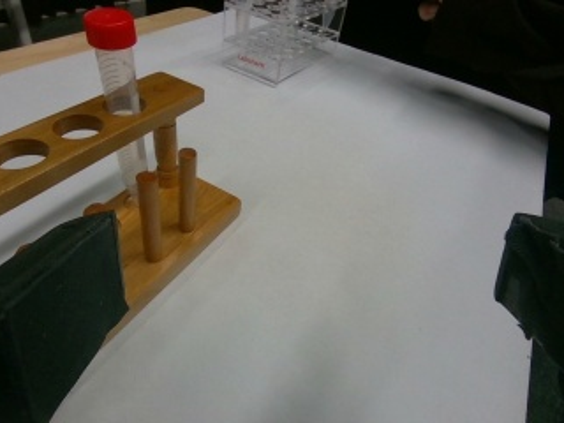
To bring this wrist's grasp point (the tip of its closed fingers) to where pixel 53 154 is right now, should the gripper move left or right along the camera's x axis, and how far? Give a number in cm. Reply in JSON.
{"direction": "left", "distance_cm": 10.5}

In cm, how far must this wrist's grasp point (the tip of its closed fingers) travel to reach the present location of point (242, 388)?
11.1

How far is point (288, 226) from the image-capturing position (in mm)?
276

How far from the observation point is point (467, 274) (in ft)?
0.87

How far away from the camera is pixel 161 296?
218 millimetres

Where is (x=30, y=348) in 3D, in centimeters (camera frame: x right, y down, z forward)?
(-4.0, 2.2, 6.0)

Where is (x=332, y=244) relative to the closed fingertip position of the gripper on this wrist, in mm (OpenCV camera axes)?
(28, 15, 155)

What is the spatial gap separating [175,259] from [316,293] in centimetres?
8.7

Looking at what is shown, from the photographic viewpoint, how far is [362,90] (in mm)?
467

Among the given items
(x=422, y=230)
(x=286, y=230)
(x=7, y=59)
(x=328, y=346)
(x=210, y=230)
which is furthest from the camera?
(x=7, y=59)

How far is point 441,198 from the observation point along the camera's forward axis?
1.070ft

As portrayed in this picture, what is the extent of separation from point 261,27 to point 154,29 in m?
0.20

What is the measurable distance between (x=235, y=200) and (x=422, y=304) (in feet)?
0.46

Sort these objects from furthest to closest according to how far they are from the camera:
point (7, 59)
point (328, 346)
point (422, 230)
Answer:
point (7, 59) → point (422, 230) → point (328, 346)

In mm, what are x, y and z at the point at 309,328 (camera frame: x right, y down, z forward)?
(15, 66, 217)

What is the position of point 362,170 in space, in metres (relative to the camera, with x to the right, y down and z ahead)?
(0.071, -0.037, 0.342)

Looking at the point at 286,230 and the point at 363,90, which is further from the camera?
the point at 363,90

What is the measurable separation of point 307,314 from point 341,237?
7.2cm

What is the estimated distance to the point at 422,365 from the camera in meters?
0.21

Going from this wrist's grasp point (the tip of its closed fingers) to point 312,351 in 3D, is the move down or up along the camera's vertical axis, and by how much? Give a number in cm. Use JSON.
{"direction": "down", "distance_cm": 6.8}

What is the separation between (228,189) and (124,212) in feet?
0.27

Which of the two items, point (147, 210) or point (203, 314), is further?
point (203, 314)

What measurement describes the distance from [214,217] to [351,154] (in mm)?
165

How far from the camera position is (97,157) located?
0.577 ft

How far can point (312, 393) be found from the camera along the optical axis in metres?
0.19

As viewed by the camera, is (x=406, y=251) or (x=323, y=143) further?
(x=323, y=143)

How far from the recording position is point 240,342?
20.4 cm
